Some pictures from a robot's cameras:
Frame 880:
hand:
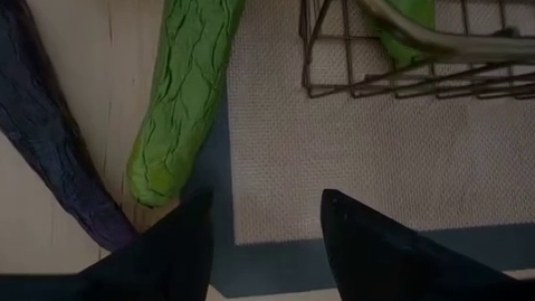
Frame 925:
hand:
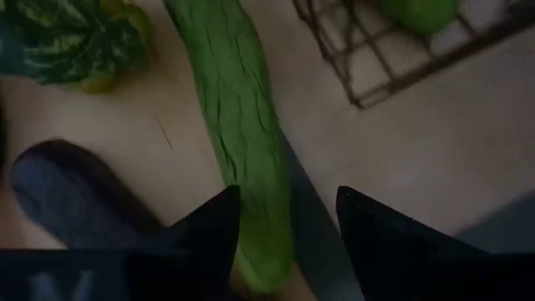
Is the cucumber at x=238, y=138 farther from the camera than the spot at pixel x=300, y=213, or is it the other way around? The spot at pixel x=300, y=213.
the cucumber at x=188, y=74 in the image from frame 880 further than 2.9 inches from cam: Yes.
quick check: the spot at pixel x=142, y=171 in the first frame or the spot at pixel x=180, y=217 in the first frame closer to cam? The spot at pixel x=180, y=217 in the first frame.
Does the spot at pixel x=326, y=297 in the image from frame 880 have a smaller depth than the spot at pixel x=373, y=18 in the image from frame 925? No.
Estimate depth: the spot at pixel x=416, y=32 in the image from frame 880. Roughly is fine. 3 inches.
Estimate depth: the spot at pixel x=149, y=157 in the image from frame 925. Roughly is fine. 6 inches.
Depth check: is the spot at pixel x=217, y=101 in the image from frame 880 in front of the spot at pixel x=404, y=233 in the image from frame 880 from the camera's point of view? No.
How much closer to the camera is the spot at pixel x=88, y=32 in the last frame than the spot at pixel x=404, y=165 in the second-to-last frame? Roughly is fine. 4 inches.
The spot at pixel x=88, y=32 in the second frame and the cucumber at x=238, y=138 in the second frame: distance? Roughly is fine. 3 inches.
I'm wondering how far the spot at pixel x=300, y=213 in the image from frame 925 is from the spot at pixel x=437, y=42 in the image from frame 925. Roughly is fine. 5 inches.
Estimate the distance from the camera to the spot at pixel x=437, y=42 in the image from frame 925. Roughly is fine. 6 inches.
